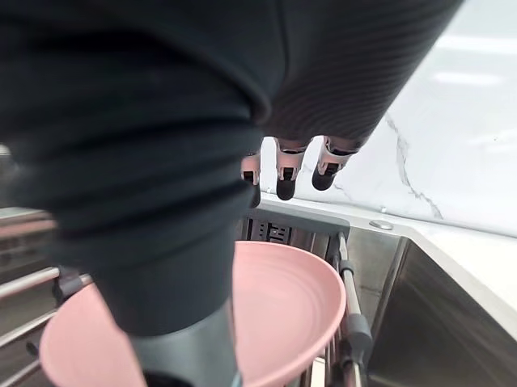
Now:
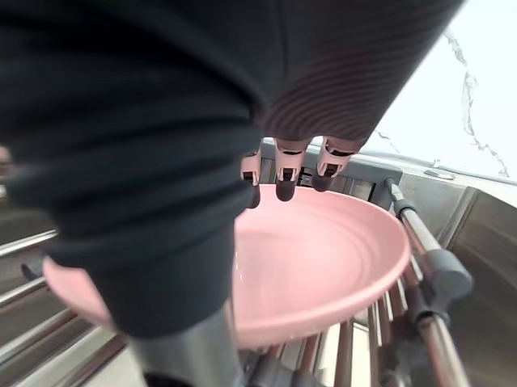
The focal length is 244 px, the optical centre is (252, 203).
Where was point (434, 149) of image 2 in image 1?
[380, 198]
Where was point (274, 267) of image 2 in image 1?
[245, 322]
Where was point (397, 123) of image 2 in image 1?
[348, 176]
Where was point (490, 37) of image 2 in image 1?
[414, 109]
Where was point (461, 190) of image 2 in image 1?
[397, 239]
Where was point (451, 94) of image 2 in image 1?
[388, 153]
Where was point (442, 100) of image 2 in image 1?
[381, 158]
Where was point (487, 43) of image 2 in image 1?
[412, 114]
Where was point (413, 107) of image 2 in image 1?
[359, 164]
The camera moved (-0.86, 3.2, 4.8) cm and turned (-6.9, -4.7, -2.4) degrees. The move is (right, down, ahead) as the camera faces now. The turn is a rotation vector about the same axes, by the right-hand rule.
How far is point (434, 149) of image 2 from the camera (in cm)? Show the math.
Same point in image 1: (380, 198)
Lens distortion: small
With the camera's turn undone = (380, 198) rotated by (6.9, 4.7, 2.4) degrees = (409, 174)
Parallax in x = 409 - 434 = -25 px
Pixels from centre = 409 - 252 = 157 px
Depth = (focal length * move right - pixels from centre * move ahead) / parallax = (244 * (-0.86) - 157 * 4.8) / (-25) = (-209.84 - 753.6) / (-25) = -963.44 / (-25) = 38.5 cm
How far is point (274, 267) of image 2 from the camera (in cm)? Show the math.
Same point in image 1: (245, 322)
Lens distortion: small
With the camera's turn undone = (245, 322) rotated by (6.9, 4.7, 2.4) degrees = (261, 288)
Parallax in y = 288 - 267 = 21 px
Pixels from centre = 288 - 203 = 85 px
Depth = (focal length * move down - pixels from centre * move ahead) / parallax = (244 * 3.2 - 85 * 4.8) / 21 = (780.8 - 408) / 21 = 372.8 / 21 = 17.8 cm
